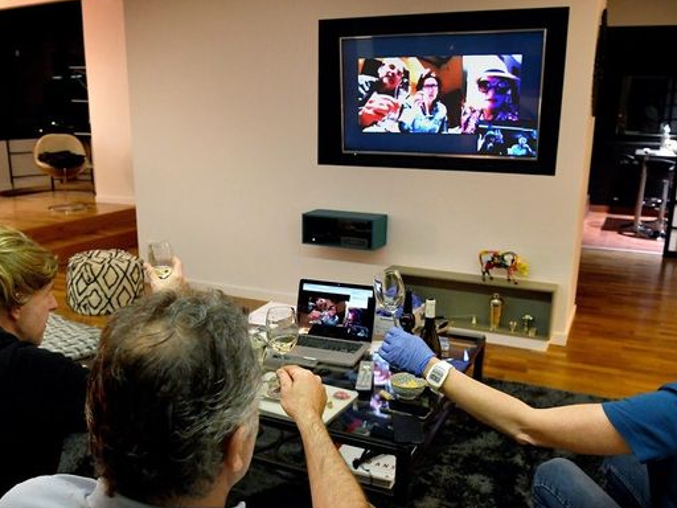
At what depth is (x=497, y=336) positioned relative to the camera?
3.89 meters

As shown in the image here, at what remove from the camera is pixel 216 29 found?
4341mm

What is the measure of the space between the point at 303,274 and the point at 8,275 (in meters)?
3.18

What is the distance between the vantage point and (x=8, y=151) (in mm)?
8363

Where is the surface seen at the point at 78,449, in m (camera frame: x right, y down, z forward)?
(-1.09, 0.82, 2.59)

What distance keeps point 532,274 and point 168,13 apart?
3.10m

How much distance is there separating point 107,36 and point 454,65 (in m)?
4.58

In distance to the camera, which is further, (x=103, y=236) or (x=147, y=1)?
(x=103, y=236)

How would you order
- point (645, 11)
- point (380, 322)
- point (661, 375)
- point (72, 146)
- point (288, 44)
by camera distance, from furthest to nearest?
point (72, 146) > point (645, 11) > point (288, 44) > point (661, 375) > point (380, 322)

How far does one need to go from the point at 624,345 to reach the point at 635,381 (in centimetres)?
56

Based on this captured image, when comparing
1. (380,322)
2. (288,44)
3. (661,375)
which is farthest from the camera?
(288,44)

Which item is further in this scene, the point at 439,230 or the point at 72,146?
the point at 72,146

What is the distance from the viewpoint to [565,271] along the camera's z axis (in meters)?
3.78

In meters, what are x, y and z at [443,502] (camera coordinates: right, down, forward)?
(0.38, 0.89, 2.25)

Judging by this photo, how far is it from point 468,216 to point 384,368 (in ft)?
6.16

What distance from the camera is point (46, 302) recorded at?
4.80 feet

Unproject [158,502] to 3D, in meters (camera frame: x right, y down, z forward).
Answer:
(-0.23, 0.32, 0.79)

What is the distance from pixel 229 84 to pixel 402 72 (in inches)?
50.0

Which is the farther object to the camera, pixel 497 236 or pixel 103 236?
pixel 103 236

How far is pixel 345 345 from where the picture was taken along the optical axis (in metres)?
2.42

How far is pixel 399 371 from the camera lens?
2.18 metres

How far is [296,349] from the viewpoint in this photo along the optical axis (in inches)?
93.5

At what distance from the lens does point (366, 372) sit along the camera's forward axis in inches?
86.1
